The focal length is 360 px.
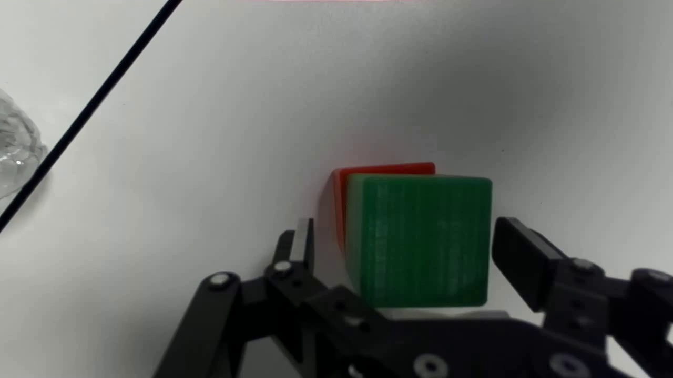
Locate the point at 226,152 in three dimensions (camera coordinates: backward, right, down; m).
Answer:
(-0.224, -0.065, -0.022)

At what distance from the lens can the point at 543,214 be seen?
24.1cm

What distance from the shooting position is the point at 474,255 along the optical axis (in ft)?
0.459

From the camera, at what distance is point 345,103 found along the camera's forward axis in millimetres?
227

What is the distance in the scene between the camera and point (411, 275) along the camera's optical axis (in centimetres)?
14.0

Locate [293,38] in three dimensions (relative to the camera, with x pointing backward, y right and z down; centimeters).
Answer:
(-22.2, -2.3, -9.3)

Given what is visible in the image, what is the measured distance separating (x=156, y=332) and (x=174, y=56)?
0.568ft

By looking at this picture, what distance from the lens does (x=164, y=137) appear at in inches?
8.70

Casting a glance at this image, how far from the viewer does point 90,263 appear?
22.3cm

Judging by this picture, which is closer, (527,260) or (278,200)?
(527,260)

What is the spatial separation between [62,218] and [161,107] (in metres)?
0.091

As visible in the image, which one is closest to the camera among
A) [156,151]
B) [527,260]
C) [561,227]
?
[527,260]

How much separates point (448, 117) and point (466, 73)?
30mm

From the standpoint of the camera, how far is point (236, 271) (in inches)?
9.03

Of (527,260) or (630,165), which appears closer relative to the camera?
(527,260)

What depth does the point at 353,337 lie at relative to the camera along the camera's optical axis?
0.081 m

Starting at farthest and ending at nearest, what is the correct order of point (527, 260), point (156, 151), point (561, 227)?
point (561, 227), point (156, 151), point (527, 260)

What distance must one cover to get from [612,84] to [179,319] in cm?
32.1

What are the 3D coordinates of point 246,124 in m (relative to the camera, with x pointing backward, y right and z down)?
(-0.224, -0.053, -0.040)

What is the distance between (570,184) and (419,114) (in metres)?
0.113

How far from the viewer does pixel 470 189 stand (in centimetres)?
13.9

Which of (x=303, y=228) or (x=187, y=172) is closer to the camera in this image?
(x=303, y=228)

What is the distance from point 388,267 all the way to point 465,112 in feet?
0.455
